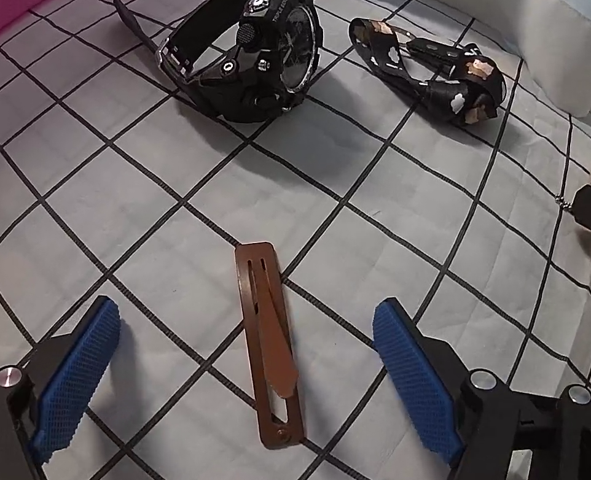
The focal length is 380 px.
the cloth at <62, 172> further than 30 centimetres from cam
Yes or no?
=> No
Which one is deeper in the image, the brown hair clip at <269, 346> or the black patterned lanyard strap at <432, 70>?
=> black patterned lanyard strap
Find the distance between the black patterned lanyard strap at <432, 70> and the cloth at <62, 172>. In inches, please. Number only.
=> 7.7
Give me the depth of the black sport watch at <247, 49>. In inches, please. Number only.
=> 4.8
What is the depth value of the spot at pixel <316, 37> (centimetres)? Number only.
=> 15.0
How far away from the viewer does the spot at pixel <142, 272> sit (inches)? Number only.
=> 4.9
